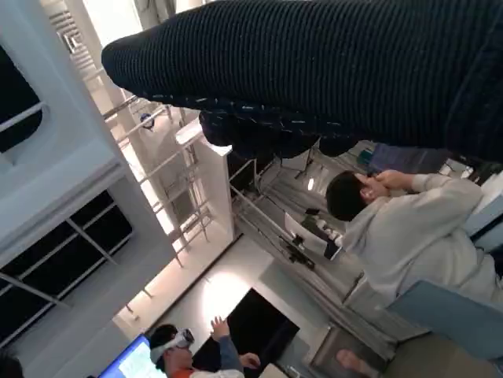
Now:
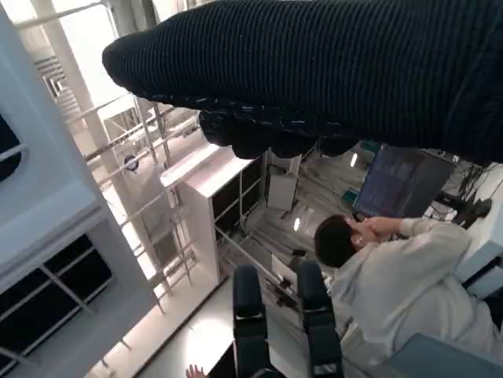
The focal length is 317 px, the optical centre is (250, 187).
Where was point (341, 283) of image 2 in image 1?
[351, 235]
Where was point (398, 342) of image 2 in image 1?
[403, 288]
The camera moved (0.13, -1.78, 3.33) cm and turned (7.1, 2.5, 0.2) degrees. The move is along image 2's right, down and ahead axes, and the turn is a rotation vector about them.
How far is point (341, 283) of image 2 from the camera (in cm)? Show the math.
In image 1: (351, 235)
Lens distortion: small
Corrected for the turn = (351, 235) rotated by (-7.1, -2.5, -0.2) degrees = (339, 275)
Parallax in y = 275 − 283 = -8 px, too small to triangulate
Depth by eye ≈ 105.8 cm
